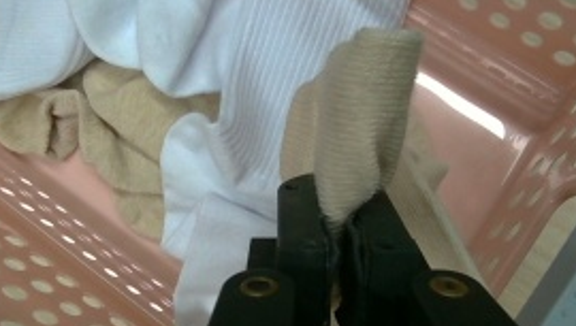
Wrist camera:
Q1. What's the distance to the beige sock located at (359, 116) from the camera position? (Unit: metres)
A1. 0.088 m

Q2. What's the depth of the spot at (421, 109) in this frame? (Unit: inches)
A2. 8.3 in

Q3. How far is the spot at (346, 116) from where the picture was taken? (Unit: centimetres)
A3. 8.9 cm

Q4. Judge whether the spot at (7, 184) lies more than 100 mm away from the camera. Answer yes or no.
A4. Yes

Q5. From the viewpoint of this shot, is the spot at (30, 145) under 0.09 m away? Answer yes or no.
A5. No

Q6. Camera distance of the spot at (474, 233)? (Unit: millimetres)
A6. 202 mm

